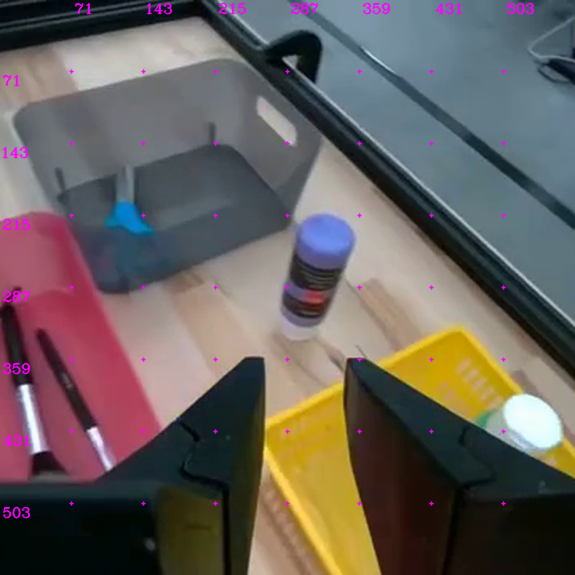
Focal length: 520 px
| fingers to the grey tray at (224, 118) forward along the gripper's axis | 40.2 cm |
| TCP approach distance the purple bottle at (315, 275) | 19.8 cm |
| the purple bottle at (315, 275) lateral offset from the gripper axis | 2.4 cm to the right |
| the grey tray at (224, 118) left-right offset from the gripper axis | 4.1 cm to the left |
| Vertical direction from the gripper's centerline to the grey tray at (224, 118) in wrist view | up |
